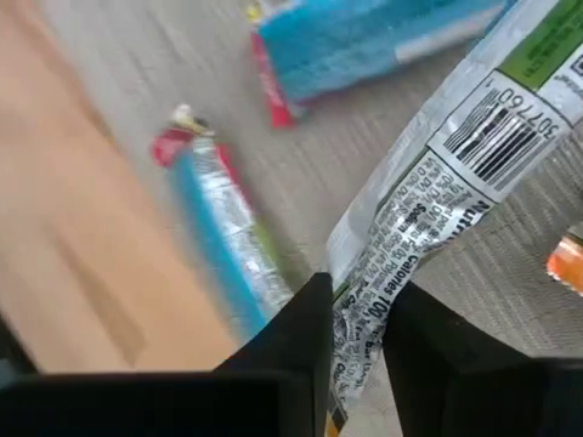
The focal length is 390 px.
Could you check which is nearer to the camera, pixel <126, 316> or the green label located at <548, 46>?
green label located at <548, 46>
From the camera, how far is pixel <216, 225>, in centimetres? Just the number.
16.7
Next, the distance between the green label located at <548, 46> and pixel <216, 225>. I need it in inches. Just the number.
5.1
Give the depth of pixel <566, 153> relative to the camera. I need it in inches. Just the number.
4.4
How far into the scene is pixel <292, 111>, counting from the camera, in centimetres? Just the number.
15.4
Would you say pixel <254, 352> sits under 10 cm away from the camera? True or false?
true
